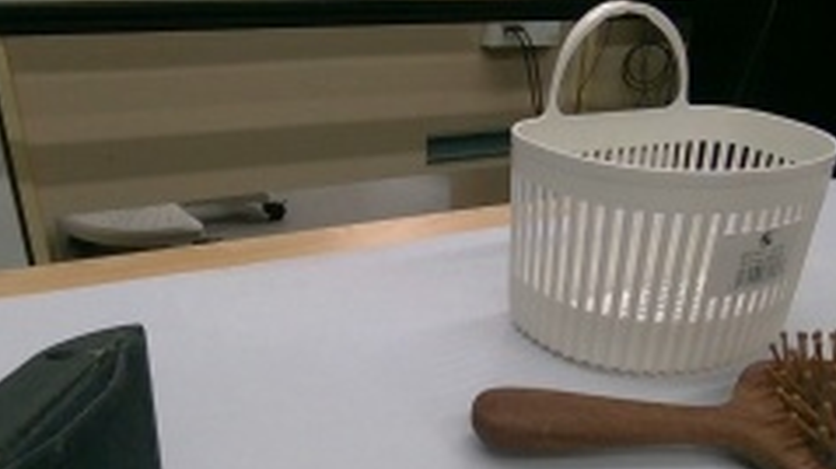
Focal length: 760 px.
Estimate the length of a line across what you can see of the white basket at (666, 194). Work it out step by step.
Real span ≈ 14.1 cm
Opposite edges: (512, 150), (807, 248)
Span in the image = √((807 − 512)² + (248 − 150)²) = 311 px
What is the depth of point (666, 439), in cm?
29.6
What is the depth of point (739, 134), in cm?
41.1
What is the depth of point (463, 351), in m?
0.37
